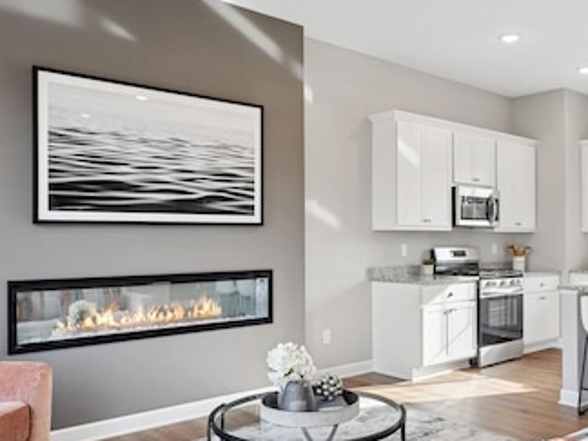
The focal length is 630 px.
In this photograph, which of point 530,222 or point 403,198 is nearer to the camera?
point 403,198

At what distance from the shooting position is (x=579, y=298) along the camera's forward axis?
13.6 ft

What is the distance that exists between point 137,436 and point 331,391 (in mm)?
1649

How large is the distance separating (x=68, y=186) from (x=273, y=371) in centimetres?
179

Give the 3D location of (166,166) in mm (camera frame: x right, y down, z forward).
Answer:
(-809, -346, 4161)

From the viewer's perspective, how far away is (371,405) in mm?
3881

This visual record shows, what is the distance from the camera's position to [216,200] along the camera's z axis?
4.36 metres

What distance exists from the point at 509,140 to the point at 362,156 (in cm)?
194

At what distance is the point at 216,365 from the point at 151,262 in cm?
86

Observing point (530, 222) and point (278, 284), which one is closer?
point (278, 284)

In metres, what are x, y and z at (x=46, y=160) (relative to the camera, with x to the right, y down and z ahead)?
(-1.37, -0.33, 3.71)

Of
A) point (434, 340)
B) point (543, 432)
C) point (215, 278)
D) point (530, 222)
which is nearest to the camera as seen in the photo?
point (543, 432)

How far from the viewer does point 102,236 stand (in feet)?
12.9

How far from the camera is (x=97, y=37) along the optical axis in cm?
395

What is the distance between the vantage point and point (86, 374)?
3852 mm

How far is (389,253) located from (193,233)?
2.11 m

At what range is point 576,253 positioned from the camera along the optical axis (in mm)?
6606

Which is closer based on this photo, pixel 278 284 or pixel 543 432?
pixel 543 432

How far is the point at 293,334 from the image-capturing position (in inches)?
187

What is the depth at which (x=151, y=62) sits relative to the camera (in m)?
4.14

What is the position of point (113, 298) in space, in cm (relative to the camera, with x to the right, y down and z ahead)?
(-109, 48, 397)

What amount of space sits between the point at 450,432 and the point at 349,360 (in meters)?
1.71

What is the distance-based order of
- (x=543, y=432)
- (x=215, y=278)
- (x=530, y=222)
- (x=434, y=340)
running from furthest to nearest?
(x=530, y=222), (x=434, y=340), (x=215, y=278), (x=543, y=432)
